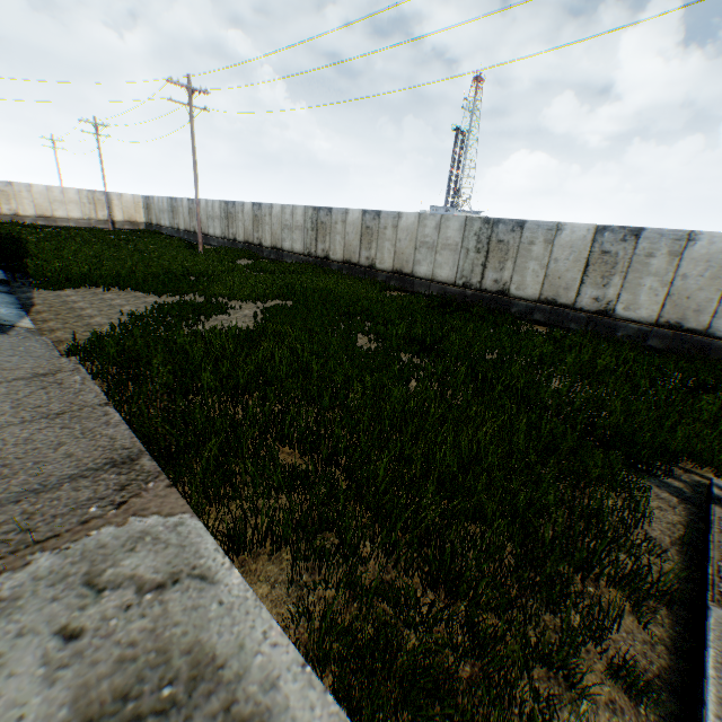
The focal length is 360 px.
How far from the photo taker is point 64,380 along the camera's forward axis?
5.19 m

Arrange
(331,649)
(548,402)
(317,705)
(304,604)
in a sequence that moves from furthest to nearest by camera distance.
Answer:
(548,402) > (304,604) > (331,649) > (317,705)

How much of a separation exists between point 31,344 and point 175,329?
2804mm

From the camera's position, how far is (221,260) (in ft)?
71.2

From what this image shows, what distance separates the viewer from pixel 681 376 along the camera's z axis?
9.10 metres

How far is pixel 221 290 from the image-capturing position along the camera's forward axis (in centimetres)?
1365

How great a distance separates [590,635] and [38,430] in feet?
19.1

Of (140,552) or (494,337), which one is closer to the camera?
(140,552)

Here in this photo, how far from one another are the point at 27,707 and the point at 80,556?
950mm

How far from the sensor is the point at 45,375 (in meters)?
5.30

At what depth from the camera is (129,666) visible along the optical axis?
6.83 ft

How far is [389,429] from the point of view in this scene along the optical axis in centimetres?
559

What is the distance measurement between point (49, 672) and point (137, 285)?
1410 centimetres

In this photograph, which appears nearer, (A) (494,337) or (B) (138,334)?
(B) (138,334)

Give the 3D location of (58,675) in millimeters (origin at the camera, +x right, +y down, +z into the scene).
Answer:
(-1691, 1754, 2016)

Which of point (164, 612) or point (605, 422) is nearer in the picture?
point (164, 612)

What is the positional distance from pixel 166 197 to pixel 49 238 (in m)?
13.8

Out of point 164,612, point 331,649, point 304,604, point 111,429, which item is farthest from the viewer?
point 111,429

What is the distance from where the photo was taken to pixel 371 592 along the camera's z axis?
9.87 ft

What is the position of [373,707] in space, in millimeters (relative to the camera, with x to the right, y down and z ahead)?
(85, 2284, 2377)

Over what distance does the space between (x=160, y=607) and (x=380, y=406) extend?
3.94m

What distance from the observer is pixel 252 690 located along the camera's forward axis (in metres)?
2.03

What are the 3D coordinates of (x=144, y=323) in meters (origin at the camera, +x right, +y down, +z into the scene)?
(-5.75, -1.01, 9.60)
